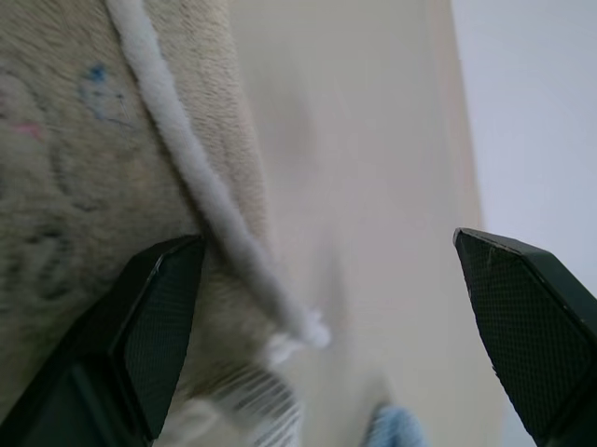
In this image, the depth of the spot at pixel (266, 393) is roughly 4.1 in.
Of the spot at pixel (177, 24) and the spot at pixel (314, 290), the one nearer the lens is the spot at pixel (177, 24).
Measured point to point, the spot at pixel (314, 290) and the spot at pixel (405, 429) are 3.4 in apart.
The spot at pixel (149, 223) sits 3.4 in from the camera.
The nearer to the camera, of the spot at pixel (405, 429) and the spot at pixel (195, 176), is the spot at pixel (195, 176).
